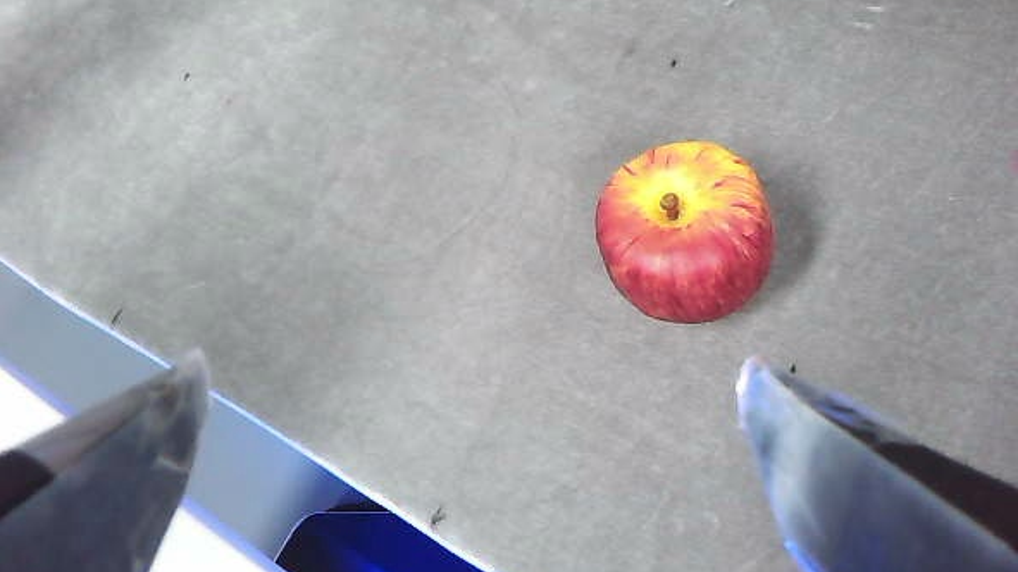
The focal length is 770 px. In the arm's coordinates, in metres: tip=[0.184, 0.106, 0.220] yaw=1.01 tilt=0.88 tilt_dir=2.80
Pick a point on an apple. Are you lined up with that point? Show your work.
Apple: at (684, 230)
Going straight down, the gripper lands at: (604, 532)
Offset right in the picture ≈ 0.044 m
Offset up in the picture ≈ 0.100 m
Picture right, in the arm's axes = (cos(yaw), sin(yaw)) = (cos(1.01), sin(1.01)) = (0.532, 0.847)
Picture up, in the arm's axes = (-sin(yaw), cos(yaw)) = (-0.847, 0.532)
Move = offset right × picture right + offset up × picture up = 0.044 × (0.532, 0.847) + 0.100 × (-0.847, 0.532) = (-0.061, 0.090) m
Target = tip + move = (0.184, 0.106) + (-0.061, 0.090) = (0.123, 0.196) m
Distance to move = √((-0.061)² + 0.090²) = 0.109 m
Lined up (within 0.02 m)? 0.109 ≥ 0.02, so no
